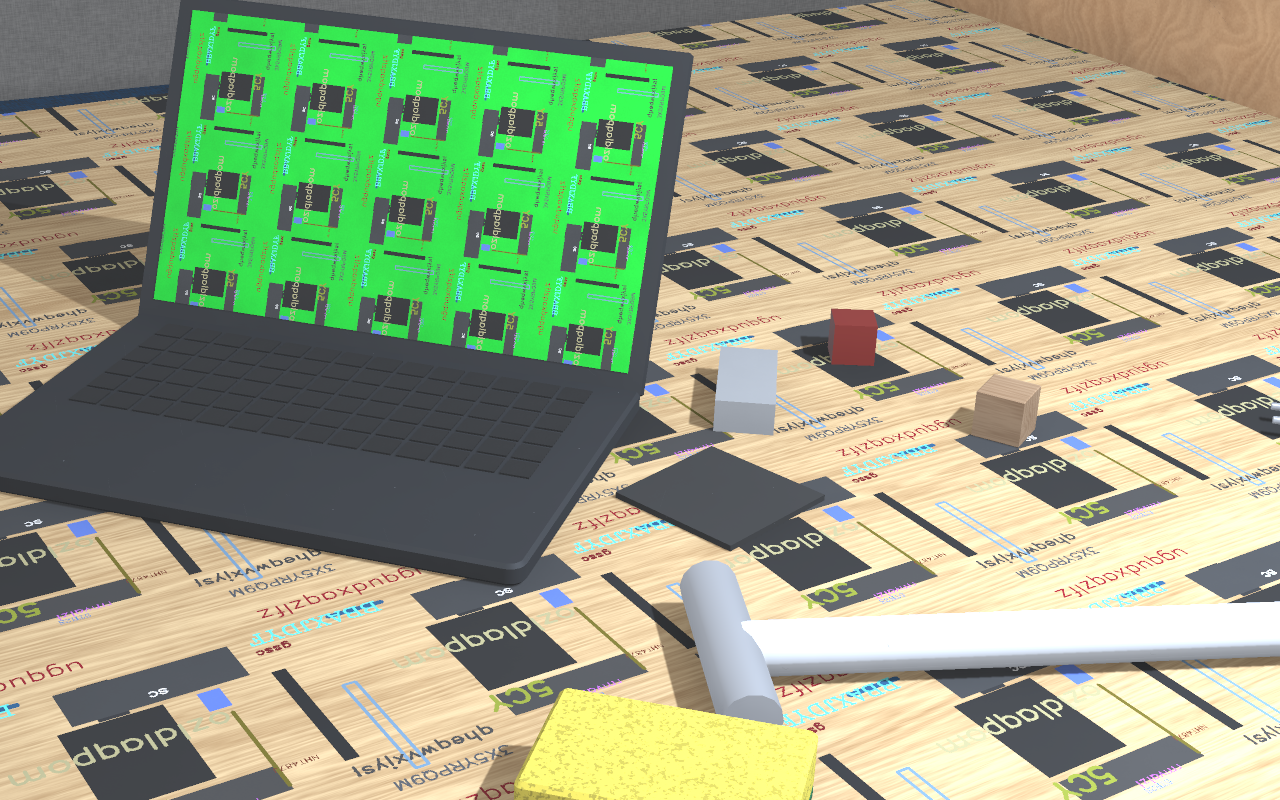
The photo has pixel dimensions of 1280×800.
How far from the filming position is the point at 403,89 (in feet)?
3.67

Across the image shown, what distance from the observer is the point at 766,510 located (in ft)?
3.24

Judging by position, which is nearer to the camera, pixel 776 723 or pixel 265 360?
pixel 776 723

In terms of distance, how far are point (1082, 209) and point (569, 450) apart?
1.908 ft

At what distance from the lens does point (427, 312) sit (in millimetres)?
1118

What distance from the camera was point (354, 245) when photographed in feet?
3.70

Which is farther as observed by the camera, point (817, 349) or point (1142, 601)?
point (817, 349)

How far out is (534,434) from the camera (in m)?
1.03

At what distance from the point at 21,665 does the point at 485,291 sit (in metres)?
0.37

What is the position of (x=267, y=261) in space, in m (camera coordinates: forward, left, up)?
(1.140, 0.220, 0.082)

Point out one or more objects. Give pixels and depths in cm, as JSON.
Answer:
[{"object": "hammer", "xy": [945, 640], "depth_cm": 85.1}, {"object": "tile", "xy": [720, 497], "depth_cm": 99.8}]

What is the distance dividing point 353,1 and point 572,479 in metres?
3.27

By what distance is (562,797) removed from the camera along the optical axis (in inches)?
28.53

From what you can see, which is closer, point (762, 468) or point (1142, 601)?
point (1142, 601)

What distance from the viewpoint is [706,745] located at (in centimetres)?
75.4

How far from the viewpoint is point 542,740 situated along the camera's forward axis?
2.470 feet

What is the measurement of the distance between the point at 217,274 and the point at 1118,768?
61.0 centimetres

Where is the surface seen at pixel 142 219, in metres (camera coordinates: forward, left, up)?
(1.336, 0.344, 0.125)
